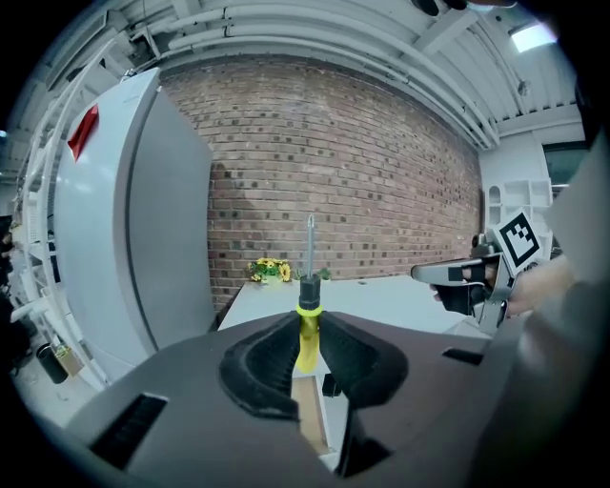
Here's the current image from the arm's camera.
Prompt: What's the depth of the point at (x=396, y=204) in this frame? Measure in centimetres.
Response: 93.5 centimetres

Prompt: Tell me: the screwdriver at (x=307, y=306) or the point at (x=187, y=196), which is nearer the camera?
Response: The screwdriver at (x=307, y=306)

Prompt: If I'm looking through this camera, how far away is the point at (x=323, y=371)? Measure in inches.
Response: 11.3 inches

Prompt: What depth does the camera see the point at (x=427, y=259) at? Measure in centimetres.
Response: 108.5 centimetres

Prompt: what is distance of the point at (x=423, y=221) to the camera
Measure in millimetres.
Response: 1015 millimetres

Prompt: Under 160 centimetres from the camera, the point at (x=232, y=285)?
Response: Yes

